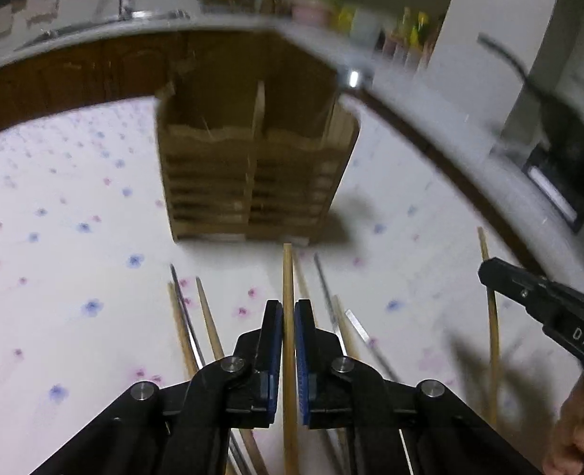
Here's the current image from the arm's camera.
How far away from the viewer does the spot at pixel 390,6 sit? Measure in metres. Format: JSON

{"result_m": 1.025}

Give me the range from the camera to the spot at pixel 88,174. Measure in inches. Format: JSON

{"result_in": 11.5}

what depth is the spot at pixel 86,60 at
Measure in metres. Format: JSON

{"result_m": 0.773}

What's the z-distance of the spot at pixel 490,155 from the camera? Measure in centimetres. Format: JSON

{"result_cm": 46.6}

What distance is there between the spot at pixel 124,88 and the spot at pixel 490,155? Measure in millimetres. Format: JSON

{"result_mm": 1266}

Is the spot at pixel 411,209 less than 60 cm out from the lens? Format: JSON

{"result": true}

